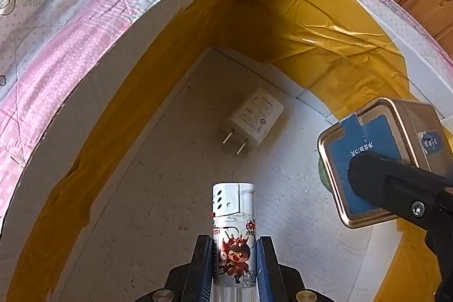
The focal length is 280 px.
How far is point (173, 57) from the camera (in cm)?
15.7
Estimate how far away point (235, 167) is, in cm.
21.8
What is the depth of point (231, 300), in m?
0.114
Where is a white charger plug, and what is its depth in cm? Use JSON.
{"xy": [255, 119], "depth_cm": 20.9}
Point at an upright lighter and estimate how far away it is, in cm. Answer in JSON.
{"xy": [233, 249], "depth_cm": 11.5}
